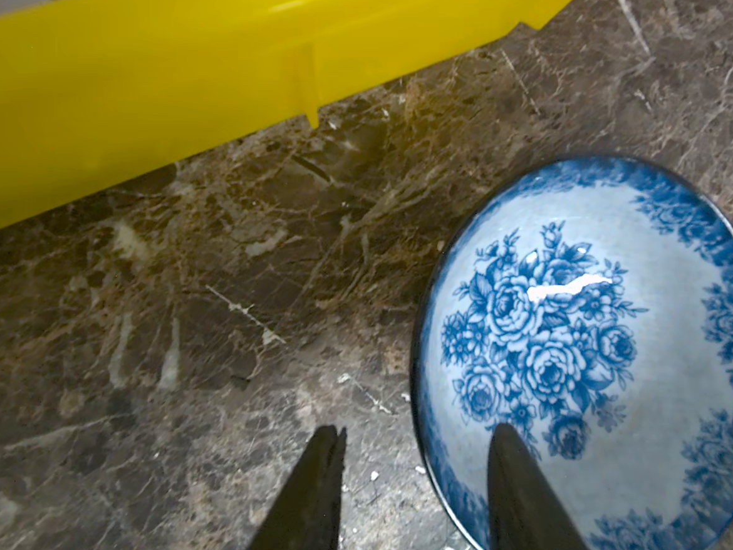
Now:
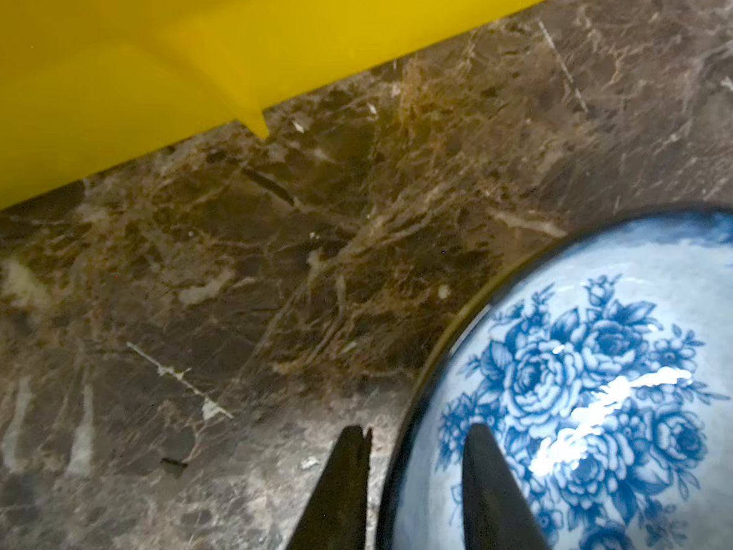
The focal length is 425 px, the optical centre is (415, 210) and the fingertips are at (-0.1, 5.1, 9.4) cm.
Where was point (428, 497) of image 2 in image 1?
[439, 378]
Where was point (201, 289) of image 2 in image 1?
[262, 244]
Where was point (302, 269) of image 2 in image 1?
[336, 229]
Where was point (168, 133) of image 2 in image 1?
[248, 125]
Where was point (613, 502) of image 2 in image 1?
[572, 397]
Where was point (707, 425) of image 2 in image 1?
[635, 333]
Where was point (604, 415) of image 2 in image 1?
[562, 332]
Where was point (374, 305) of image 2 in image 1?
[390, 256]
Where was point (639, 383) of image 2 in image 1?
[585, 307]
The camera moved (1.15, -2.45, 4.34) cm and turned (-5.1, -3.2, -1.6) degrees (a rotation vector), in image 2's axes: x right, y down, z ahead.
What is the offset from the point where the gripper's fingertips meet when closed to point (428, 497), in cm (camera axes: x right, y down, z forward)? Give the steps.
In image 1: (439, 378)
Lens distortion: small
Without the rotation = (439, 378) rotated by (5.1, 3.2, 1.6) degrees = (458, 337)
Parallax in y = 337 - 497 = -160 px
Pixels from centre = 337 - 210 = 127 px
Depth = (focal length × move down - pixels from centre × move ahead) / parallax = (425 × (-2.45) - 127 × 4.34) / (-160) = (-1041.25 - 551.18) / (-160) = -1592.43 / (-160) = 10.0 cm
Right of the camera ≈ 0.3 cm
Down from the camera ≈ 6.3 cm
From the fingertips = (right, down, depth) - fingertips = (0.3, 6.3, 10.0) - (-0.1, 5.1, 9.4) = (0.4, 1.2, 0.6) cm
Between the fingers? maybe
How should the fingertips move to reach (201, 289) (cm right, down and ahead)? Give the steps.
In image 1: (262, 244)
Lens distortion: small
Without the rotation = (262, 244) rotated by (5.1, 3.2, 1.6) degrees = (288, 202)
Parallax in x = 288 - 201 = 87 px
Pixels from centre = 288 - 415 = -127 px
Depth = (focal length × move right - pixels from centre × move ahead) / parallax = (425 × 1.15 - (-127) × 4.34) / 87 = (488.75 - (-551.18)) / 87 = 1039.93 / 87 = 12.0 cm
Right of the camera = (x - centre x) × depth / focal length = (201 - 415) × 12.0 / 425 = -6.0 cm
Down from the camera = (y - centre y) × depth / focal length = (289 - 210) × 12.0 / 425 = 2.2 cm
From the fingertips = (right, down, depth) - fingertips = (-6.0, 2.2, 12.0) - (-0.1, 5.1, 9.4) = (-5.9, -2.9, 2.6) cm
Between the fingers? no
